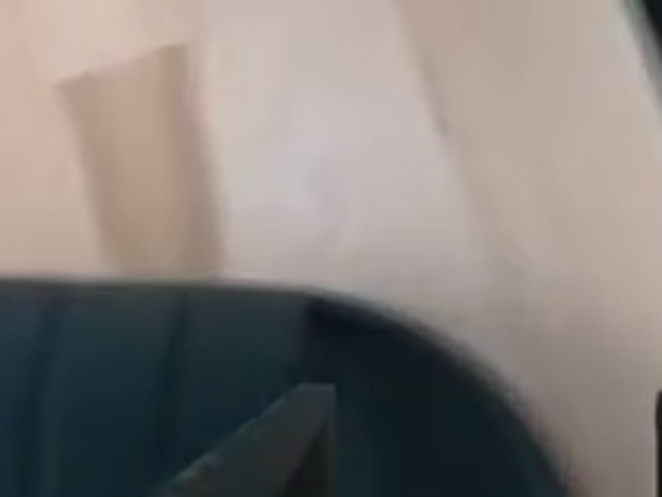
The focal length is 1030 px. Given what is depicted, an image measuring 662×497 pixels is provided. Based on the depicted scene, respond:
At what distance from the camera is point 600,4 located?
26.2cm

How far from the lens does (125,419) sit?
197 millimetres

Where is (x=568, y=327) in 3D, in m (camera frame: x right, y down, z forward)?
(0.059, 0.020, 0.250)

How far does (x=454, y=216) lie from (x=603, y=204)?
3.8 cm

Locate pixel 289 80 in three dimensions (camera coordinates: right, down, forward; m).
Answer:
(-0.010, -0.043, 0.267)

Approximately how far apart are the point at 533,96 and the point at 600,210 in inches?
1.34

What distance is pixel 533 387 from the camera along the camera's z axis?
0.25 m

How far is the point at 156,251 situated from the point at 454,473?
0.10 meters

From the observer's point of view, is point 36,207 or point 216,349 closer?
point 216,349

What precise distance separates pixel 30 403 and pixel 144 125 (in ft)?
0.31

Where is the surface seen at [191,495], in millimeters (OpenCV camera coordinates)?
(-11, 19, 80)

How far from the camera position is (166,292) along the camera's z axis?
213 mm

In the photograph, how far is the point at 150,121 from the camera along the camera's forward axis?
270mm

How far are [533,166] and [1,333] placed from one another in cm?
13.2

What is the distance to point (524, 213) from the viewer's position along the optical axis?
0.839 ft

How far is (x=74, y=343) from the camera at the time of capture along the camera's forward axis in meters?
0.20

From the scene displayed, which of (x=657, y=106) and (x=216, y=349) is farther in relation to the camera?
(x=657, y=106)

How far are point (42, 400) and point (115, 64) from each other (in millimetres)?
107

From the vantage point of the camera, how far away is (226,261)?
0.860 ft

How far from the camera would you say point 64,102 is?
273mm
